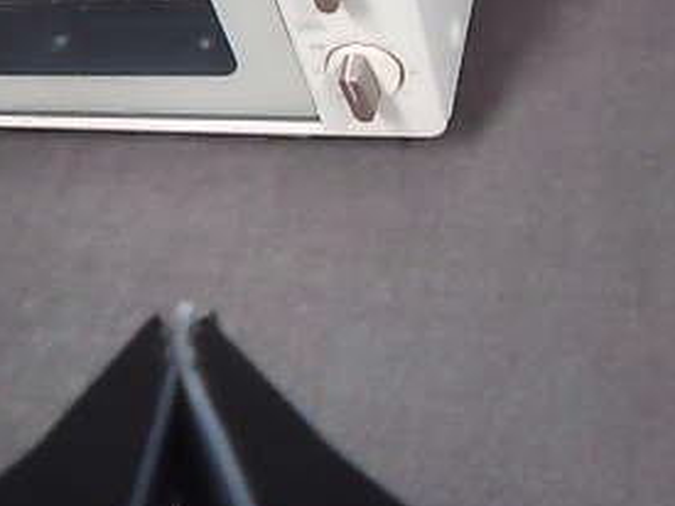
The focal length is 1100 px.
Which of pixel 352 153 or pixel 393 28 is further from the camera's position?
pixel 352 153

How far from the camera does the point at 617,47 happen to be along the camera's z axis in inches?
23.69

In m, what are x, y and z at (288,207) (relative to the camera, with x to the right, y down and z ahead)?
(-0.026, -0.024, 0.587)

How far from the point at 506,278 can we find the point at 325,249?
9.1 centimetres

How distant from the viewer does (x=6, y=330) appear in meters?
0.578

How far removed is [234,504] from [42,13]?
1.803 ft

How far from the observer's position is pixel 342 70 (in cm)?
51.9

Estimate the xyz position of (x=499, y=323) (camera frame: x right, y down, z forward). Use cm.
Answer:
(7.3, 3.1, 52.8)

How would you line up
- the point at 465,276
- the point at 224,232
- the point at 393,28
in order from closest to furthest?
the point at 393,28 → the point at 465,276 → the point at 224,232

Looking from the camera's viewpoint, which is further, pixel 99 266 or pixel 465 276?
pixel 99 266

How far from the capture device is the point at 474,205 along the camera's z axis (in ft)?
1.857

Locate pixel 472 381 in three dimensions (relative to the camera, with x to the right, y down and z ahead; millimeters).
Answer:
(59, 56, 515)

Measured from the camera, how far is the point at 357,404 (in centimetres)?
52.0

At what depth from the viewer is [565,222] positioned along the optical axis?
0.550 meters

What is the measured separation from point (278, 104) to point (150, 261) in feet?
0.356

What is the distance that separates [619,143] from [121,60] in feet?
0.840

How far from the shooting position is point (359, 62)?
1.678 ft

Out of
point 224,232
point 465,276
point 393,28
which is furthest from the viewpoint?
point 224,232

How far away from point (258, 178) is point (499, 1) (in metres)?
0.174

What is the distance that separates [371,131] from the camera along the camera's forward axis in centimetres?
55.9

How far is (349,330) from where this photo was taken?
1.773 ft
